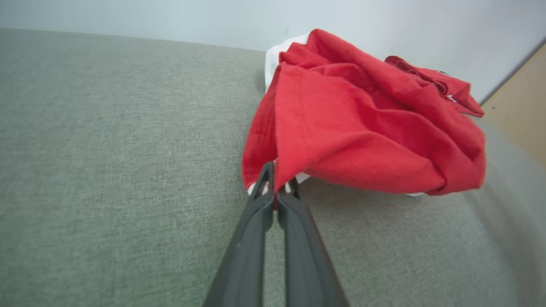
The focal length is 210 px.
The nearer to the camera, of pixel [408, 223] and pixel [129, 223], is pixel [129, 223].
The distance between the lens and pixel [422, 205] is 20.2 centimeters.
Of the pair pixel [220, 55] and pixel [356, 108], the one farther out is pixel [220, 55].
Straight-line distance, pixel [220, 55] to pixel [356, 108]: 21.2 centimeters.
